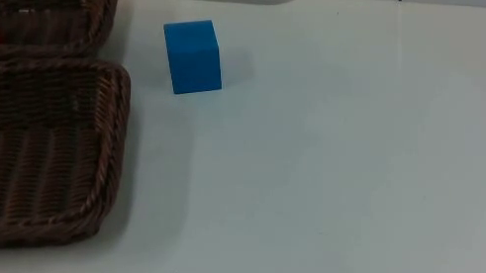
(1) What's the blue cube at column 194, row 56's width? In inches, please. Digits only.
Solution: 1.9
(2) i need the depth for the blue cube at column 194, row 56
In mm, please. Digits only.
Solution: 579
